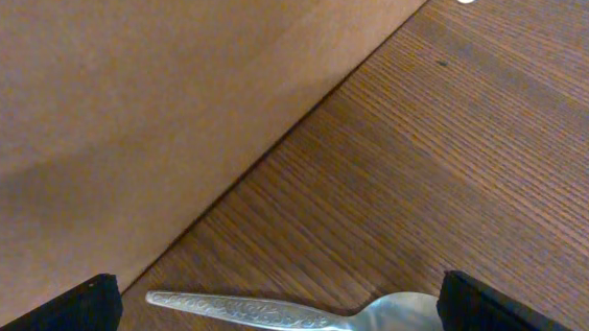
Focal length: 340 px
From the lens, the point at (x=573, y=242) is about 14.6 cm away.
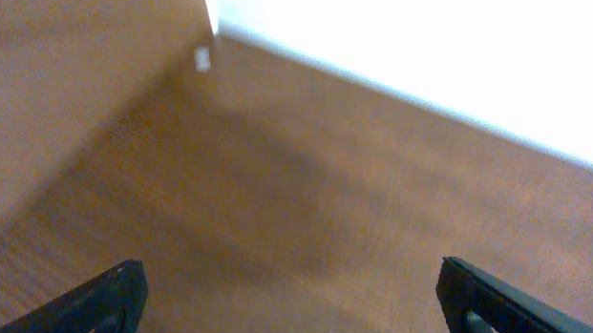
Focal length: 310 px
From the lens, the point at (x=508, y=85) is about 17.5 cm away.
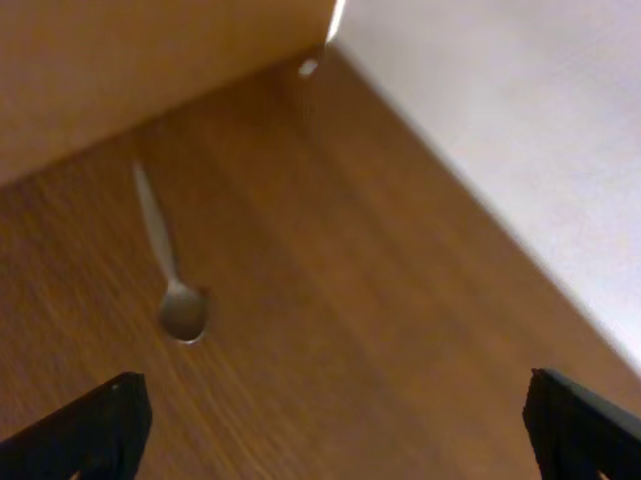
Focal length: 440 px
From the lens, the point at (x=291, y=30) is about 33.8 cm away.
